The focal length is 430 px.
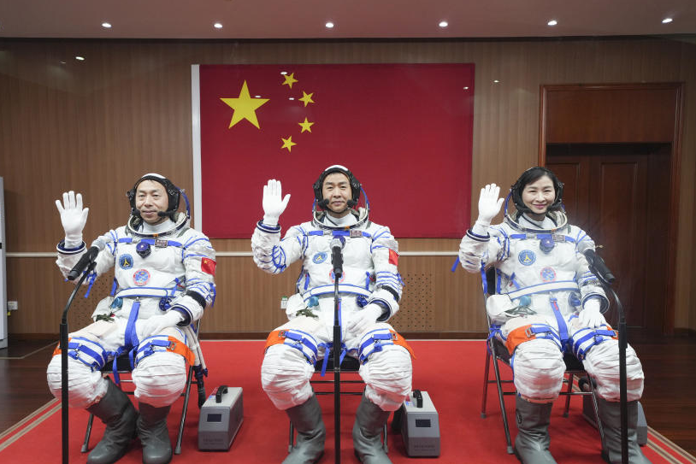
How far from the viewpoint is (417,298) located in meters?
4.94

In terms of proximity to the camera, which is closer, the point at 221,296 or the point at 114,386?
the point at 114,386

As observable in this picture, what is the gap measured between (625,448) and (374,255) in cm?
144

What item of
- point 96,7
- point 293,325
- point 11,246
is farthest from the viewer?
point 11,246

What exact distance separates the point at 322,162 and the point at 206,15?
1835 millimetres

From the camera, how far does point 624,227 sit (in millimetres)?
5110

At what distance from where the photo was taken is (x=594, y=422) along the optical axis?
2.73 m

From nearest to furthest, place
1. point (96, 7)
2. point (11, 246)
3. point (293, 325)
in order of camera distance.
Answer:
point (293, 325)
point (96, 7)
point (11, 246)

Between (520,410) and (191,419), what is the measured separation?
2015 millimetres

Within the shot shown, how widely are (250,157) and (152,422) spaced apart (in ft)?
10.3

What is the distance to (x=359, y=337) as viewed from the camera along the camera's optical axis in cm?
225

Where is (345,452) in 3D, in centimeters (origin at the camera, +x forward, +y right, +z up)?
(238, -1, -122)

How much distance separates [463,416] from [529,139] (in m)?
3.29

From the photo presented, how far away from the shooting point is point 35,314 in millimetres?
4799

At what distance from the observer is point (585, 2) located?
4165 millimetres

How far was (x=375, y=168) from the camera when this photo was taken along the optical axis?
4.86 meters

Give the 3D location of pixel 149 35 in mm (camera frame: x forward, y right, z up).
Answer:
(4633, -2131, 2102)

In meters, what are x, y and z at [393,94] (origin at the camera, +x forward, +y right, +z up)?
(4.85, 0.50, 1.51)

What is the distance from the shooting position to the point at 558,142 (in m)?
4.92

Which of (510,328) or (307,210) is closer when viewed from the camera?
(510,328)

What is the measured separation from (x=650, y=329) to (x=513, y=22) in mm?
3760

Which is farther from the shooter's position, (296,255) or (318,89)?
(318,89)

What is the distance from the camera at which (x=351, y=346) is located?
7.40ft
